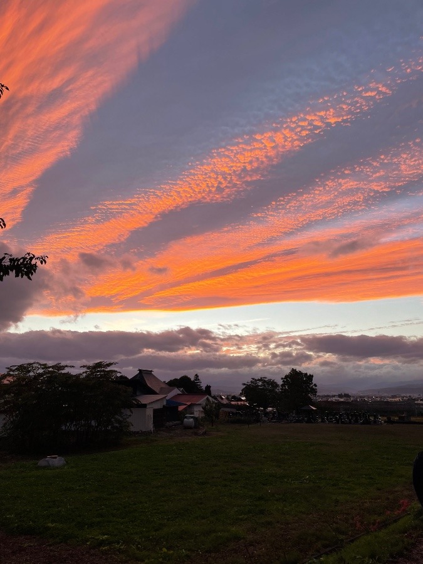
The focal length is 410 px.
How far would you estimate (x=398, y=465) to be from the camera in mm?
22031

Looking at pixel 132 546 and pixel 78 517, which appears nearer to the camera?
pixel 132 546

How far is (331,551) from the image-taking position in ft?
35.1

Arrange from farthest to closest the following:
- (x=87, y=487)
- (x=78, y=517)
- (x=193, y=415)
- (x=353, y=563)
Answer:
1. (x=193, y=415)
2. (x=87, y=487)
3. (x=78, y=517)
4. (x=353, y=563)

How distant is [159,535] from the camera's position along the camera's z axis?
1225 cm

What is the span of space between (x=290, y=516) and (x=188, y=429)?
117ft

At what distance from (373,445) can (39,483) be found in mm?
22923

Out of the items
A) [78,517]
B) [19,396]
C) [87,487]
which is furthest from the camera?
[19,396]

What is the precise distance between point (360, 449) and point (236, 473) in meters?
12.3

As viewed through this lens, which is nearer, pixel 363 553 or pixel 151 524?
pixel 363 553

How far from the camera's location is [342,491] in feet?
54.1

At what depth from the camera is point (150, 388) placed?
2128 inches

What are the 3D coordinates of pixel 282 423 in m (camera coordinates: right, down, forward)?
(9.87, 19.61, 56.16)

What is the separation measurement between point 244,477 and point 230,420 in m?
42.3

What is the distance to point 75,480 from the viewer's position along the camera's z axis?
20.1 metres

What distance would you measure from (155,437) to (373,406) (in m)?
55.5

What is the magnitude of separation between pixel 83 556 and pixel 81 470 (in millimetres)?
12664

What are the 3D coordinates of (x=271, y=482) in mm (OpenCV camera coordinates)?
(2728, 9109, 18438)

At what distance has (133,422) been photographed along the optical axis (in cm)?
4375

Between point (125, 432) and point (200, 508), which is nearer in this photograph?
point (200, 508)

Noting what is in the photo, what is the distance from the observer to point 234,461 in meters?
24.2

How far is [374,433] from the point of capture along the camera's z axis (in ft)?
129

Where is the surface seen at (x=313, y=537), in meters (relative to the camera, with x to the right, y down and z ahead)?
(2.95, 7.41, 11.80)
